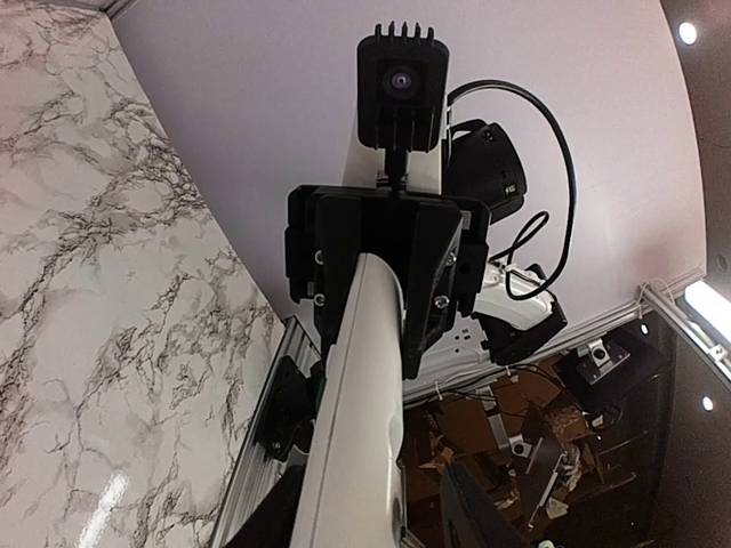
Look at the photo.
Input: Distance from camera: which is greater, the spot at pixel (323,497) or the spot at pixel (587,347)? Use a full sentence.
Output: As for the spot at pixel (323,497) and the spot at pixel (587,347), the farther away is the spot at pixel (587,347).
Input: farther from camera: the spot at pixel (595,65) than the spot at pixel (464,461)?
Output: nope
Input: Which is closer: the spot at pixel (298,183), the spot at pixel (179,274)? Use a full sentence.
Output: Between the spot at pixel (298,183) and the spot at pixel (179,274), the lens is nearest to the spot at pixel (179,274).
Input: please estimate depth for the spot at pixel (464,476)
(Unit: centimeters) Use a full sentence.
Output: In this image, the depth of the spot at pixel (464,476) is roughly 8.1cm.
